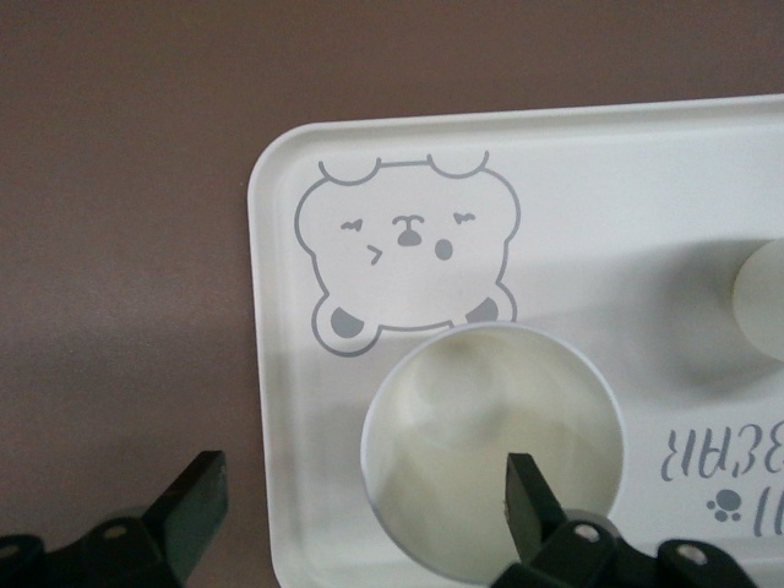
Must the jaws be moved left so they line up with the cup near x=757, y=293?

No

Must the jaws be moved left so they line up with the tray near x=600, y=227?

No

Please estimate how far the tray lies ahead of the gripper tips along its pointing axis. Report lengths in inches.

2.5

How far should I advance the hand so its fingertips are level with the cup near x=757, y=293 (inches)?

1.8

